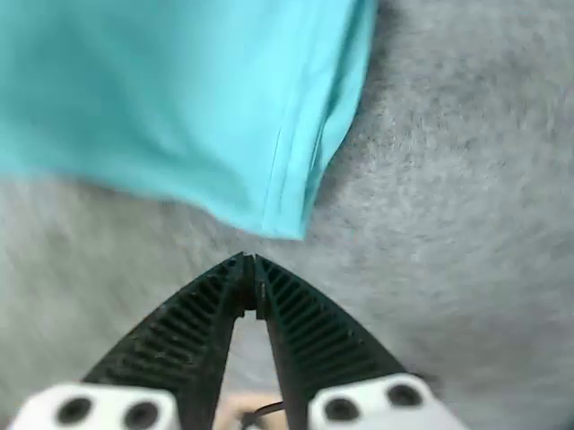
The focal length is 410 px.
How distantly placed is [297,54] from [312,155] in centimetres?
4.9

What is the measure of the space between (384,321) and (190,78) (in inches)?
7.01

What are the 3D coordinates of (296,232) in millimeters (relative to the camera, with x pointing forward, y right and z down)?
(224, 8, 13)

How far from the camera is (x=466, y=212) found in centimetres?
22.6

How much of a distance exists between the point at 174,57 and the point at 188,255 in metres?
0.111

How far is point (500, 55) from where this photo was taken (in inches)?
7.95

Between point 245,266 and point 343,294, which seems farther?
point 343,294

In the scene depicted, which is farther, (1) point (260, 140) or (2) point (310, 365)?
(1) point (260, 140)

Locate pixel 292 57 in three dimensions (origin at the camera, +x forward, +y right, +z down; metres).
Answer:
(0.197, 0.005, -0.073)

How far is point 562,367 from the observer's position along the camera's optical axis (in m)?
0.249

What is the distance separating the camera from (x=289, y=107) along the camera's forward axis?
0.205 meters

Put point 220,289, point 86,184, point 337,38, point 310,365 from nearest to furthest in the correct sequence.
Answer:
point 310,365 → point 220,289 → point 337,38 → point 86,184

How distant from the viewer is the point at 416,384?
3.08 inches

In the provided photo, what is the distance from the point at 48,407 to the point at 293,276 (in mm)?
68

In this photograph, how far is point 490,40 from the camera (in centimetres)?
20.0

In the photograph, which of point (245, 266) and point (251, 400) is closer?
point (245, 266)

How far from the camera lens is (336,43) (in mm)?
185

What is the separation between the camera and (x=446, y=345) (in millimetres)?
250

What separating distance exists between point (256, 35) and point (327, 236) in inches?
4.48

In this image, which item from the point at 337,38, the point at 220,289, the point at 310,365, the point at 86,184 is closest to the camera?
the point at 310,365

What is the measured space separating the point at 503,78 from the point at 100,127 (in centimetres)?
20.6

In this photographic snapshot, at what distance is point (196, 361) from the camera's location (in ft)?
0.286

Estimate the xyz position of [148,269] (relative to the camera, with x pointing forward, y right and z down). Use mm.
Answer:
(249, -82, 37)
